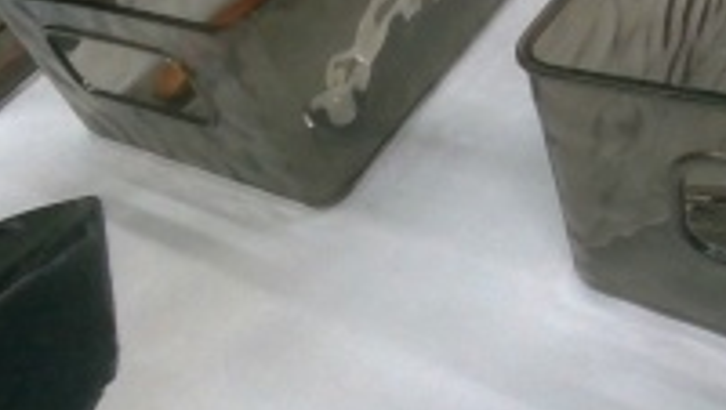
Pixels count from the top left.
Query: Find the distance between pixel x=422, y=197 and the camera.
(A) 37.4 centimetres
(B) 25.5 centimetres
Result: B
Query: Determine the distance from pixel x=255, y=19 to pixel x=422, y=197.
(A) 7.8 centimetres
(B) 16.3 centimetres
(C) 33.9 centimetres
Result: A
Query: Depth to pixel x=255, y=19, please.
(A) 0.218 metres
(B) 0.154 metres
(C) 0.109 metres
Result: A
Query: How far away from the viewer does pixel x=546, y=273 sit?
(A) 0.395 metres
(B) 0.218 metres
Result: B
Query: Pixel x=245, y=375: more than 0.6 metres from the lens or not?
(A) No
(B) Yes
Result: A
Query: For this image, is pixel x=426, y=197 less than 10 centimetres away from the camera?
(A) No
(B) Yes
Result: A
